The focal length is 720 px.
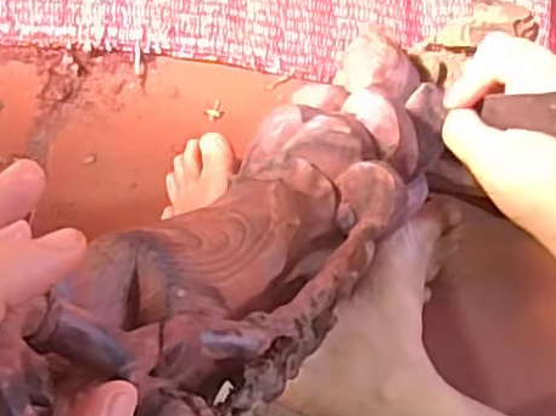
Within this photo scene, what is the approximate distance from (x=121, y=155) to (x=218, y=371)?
10.54 inches

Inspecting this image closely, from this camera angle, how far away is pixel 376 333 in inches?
18.92

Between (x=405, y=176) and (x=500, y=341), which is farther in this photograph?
(x=500, y=341)

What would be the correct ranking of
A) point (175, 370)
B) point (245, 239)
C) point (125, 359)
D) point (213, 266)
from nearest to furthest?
1. point (125, 359)
2. point (175, 370)
3. point (213, 266)
4. point (245, 239)

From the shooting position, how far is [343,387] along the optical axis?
47.5 centimetres

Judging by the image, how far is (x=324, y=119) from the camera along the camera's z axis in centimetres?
45.7

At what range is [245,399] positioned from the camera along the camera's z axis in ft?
1.008

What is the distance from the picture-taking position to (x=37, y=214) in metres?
0.545

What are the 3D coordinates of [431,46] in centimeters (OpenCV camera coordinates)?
(11.3, -11.9, 53.7)

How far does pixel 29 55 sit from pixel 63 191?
111 millimetres

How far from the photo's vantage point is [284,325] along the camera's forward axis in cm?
31.2

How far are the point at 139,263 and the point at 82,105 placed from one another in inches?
12.11

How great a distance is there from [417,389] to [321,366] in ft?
0.199

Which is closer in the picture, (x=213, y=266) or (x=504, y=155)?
(x=213, y=266)

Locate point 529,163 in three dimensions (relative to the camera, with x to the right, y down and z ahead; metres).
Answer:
(0.121, -0.022, 0.360)

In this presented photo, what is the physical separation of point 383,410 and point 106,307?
261mm

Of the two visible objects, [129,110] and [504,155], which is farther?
[129,110]

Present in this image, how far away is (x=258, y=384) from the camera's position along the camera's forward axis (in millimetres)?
313

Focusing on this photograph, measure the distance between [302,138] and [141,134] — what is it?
0.529ft

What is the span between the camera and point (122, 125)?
0.561 metres

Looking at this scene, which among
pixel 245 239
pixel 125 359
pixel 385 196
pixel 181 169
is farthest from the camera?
pixel 181 169

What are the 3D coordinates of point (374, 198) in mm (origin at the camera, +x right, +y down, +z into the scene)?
(59, -6, 456)

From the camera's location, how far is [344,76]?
1.657ft
